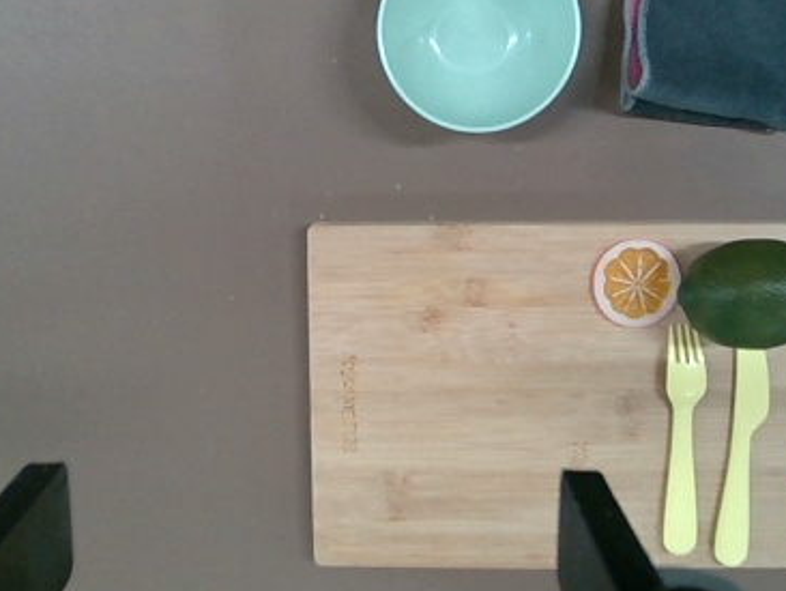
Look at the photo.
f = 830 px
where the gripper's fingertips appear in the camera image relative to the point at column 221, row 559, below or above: Above.
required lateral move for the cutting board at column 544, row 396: Right.
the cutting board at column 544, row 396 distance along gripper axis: 375 mm.
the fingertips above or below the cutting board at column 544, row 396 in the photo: Below.
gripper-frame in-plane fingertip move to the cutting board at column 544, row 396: Right by 126 mm / down by 124 mm.
